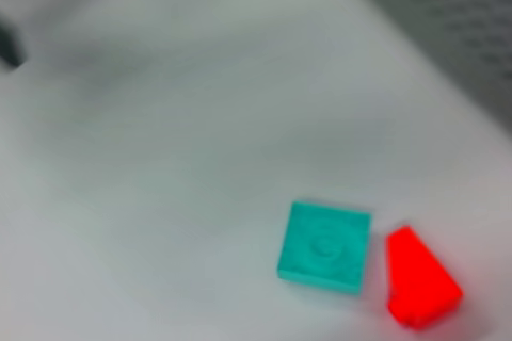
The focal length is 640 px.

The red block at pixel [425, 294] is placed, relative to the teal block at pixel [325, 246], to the right in this shot.
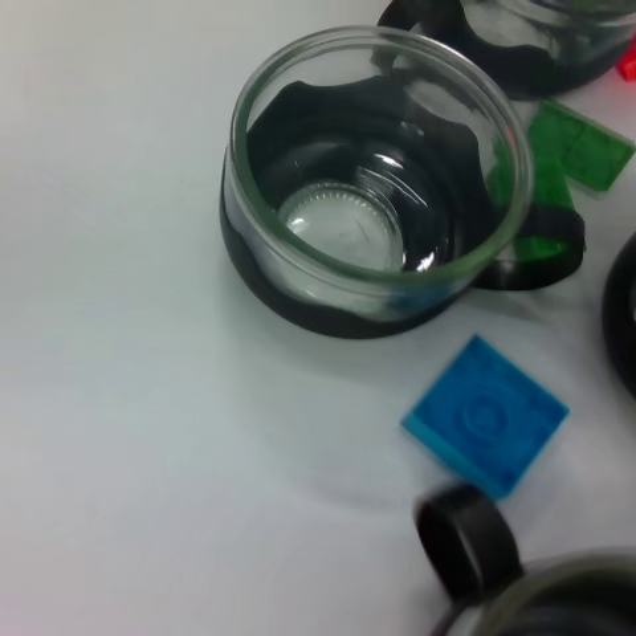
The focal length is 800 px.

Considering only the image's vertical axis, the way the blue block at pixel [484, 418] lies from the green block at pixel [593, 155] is down.
